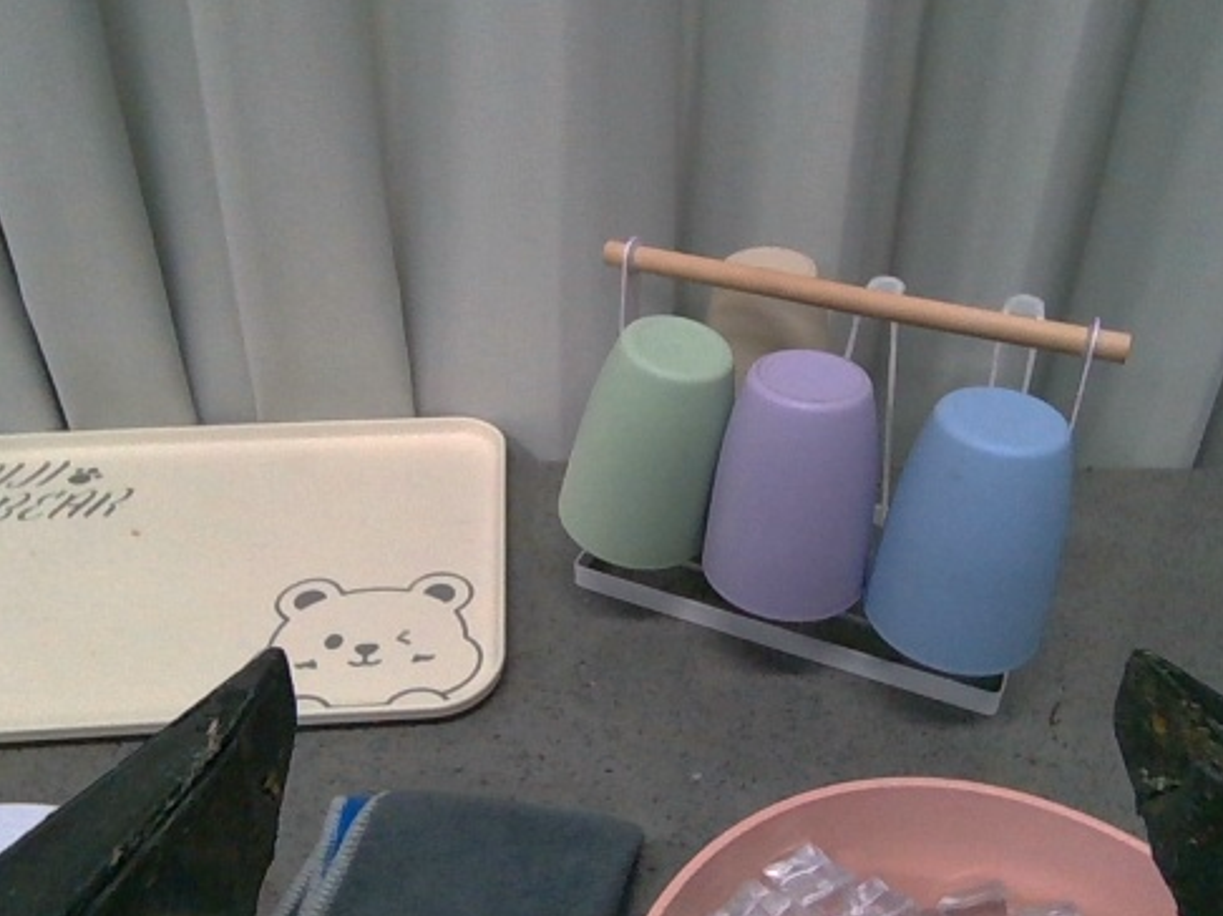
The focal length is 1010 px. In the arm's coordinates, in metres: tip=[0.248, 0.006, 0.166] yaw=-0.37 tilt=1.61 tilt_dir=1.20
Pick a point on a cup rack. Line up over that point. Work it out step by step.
Cup rack: at (804, 642)
Going straight down, the gripper lands: below the picture
Offset right in the picture ≈ 0.089 m
Offset up in the picture ≈ 0.325 m
Picture right, in the arm's axes = (cos(yaw), sin(yaw)) = (cos(-0.37), sin(-0.37)) = (0.932, -0.362)
Picture up, in the arm's axes = (-sin(yaw), cos(yaw)) = (0.362, 0.932)
Move = offset right * picture right + offset up * picture up = 0.089 * (0.932, -0.362) + 0.325 * (0.362, 0.932) = (0.201, 0.271) m
Goal = tip + move = (0.248, 0.006) + (0.201, 0.271) = (0.449, 0.277) m
Length of the move = sqrt(0.201^2 + 0.271^2) = 0.337 m
Lined up before moving (within 0.02 m)? 0.337 >= 0.02, so no
